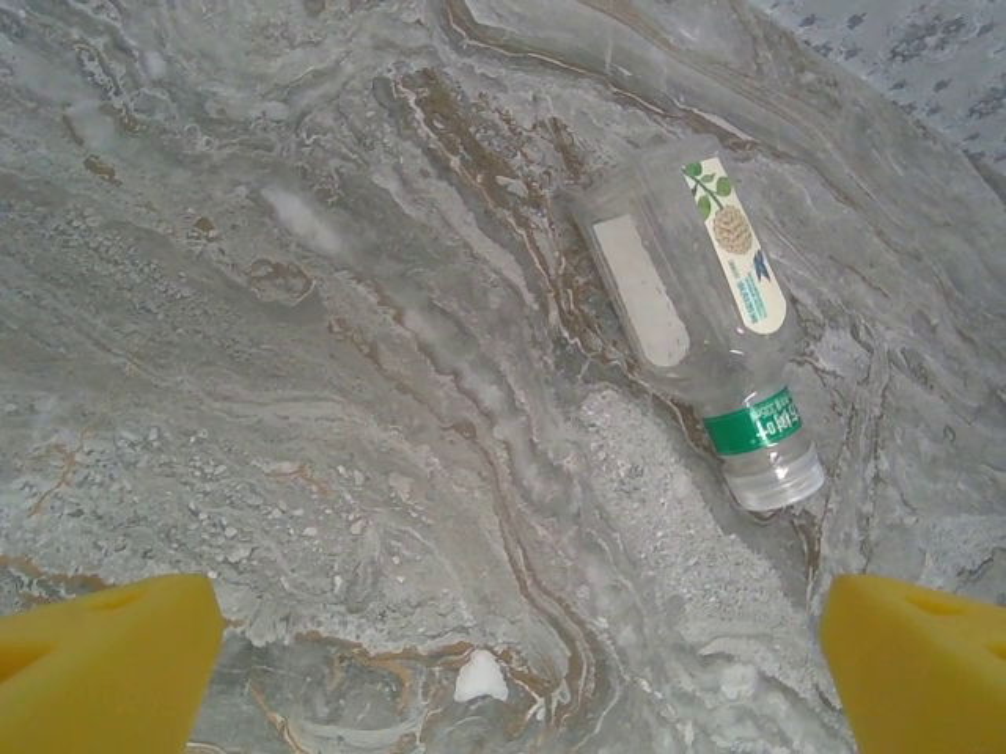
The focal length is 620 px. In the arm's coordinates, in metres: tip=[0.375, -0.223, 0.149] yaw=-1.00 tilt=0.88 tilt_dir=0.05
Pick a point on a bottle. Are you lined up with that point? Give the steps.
Bottle: pixel (708, 314)
Spot straight below the gripper: (314, 584)
Error right in the image ≈ 0.133 m
Error up in the image ≈ 0.101 m
Image right, in the arm's axes = (cos(yaw), sin(yaw)) = (cos(-1.00), sin(-1.00)) = (0.540, -0.841)
Image up, in the arm's axes = (-sin(yaw), cos(yaw)) = (0.841, 0.540)
Move = error right · image right + error up · image up = 0.133 · (0.540, -0.841) + 0.101 · (0.841, 0.540) = (0.157, -0.057) m
New position = tip + move = (0.375, -0.223) + (0.157, -0.057) = (0.532, -0.280) m
Distance to move = √(0.157² + (-0.057)²) = 0.167 m
Lined up (within 0.02 m)? 0.167 ≥ 0.02, so no
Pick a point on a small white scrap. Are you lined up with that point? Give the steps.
Small white scrap: pixel (480, 679)
Spot straight below the gripper: (314, 584)
Error right in the image ≈ 0.062 m
Error up in the image ≈ -0.034 m
Image right, in the arm's axes = (cos(yaw), sin(yaw)) = (cos(-1.00), sin(-1.00)) = (0.540, -0.841)
Image up, in the arm's axes = (-sin(yaw), cos(yaw)) = (0.841, 0.540)
Move = error right · image right + error up · image up = 0.062 · (0.540, -0.841) + (-0.034) · (0.841, 0.540) = (0.005, -0.071) m
New position = tip + move = (0.375, -0.223) + (0.005, -0.071) = (0.380, -0.294) m
Distance to move = √(0.005² + (-0.071)²) = 0.071 m
Lined up (within 0.02 m)? 0.071 ≥ 0.02, so no
